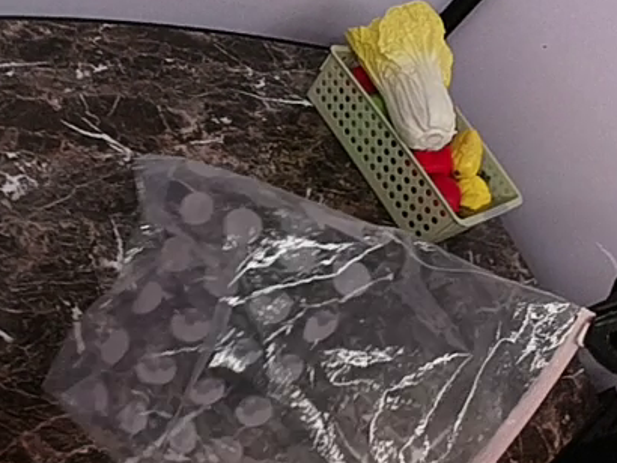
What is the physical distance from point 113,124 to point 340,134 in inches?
11.84

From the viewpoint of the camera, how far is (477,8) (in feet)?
2.909

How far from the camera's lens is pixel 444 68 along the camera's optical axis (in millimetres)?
642

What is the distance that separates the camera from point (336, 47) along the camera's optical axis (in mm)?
654

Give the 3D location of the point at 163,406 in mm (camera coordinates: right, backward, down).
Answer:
(-109, -360, 130)

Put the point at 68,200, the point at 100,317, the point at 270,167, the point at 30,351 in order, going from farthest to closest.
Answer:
the point at 270,167 → the point at 68,200 → the point at 100,317 → the point at 30,351

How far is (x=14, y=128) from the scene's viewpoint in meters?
0.428

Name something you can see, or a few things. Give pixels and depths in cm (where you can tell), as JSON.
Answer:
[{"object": "light green mesh basket", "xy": [367, 140]}, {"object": "yellow-white cabbage", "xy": [408, 74], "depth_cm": 59.4}]

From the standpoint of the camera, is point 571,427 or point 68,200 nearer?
point 68,200

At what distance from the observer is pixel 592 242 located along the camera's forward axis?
30.31 inches

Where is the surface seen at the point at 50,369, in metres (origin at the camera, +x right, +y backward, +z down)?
(-0.189, -0.336, 0.098)

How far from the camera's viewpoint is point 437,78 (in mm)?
594

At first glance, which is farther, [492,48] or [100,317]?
[492,48]

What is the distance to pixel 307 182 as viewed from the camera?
602 millimetres

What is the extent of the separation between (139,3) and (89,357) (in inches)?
18.48

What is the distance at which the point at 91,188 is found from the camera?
17.31 inches

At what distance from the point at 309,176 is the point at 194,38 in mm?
249

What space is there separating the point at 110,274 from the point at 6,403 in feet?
0.458
